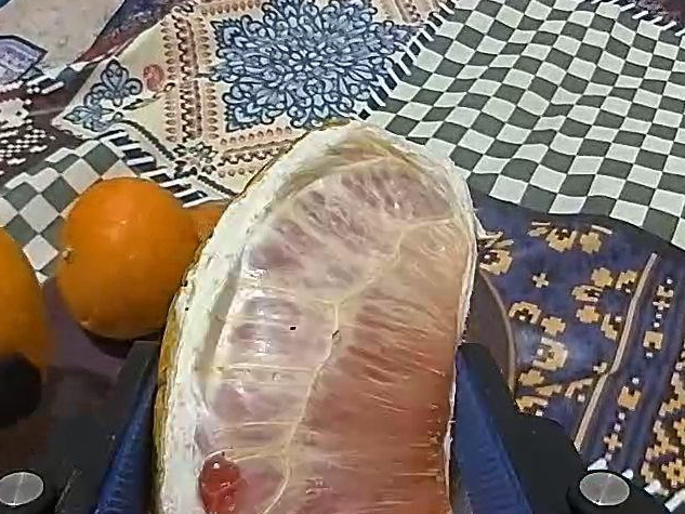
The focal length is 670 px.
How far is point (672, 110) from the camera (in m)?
0.319
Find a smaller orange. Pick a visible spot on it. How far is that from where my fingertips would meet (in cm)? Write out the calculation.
Where the fingertips would meet: at (309, 383), depth ~ 12.9 cm
Smaller orange: at (128, 240), depth ~ 23.7 cm
Ahead = object depth - fingertip depth = 23.7 - 12.9 = 10.8 cm
Right of the fingertips ~ -6.5 cm
Down from the fingertips ~ -2.1 cm
Distance = sqrt(ahead**2 + right**2 + down**2) = sqrt(10.8**2 + (-6.5)**2 + (-2.1)**2) = 12.8 cm
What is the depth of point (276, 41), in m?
0.420
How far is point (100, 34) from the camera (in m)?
0.884
